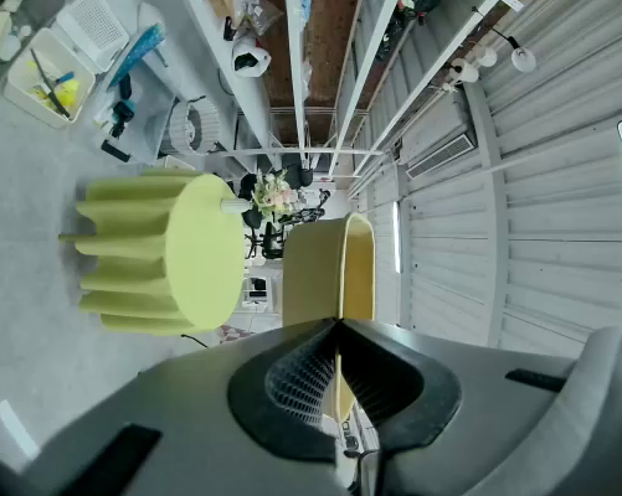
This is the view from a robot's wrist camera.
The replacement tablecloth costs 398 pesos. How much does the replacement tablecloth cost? The replacement tablecloth costs 398 pesos.
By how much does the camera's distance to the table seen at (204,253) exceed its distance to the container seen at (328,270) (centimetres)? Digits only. 56
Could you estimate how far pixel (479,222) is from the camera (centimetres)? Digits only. 164
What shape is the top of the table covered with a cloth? The tabletop is round.
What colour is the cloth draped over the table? The cloth is yellow-green.
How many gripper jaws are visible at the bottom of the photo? Two jaws
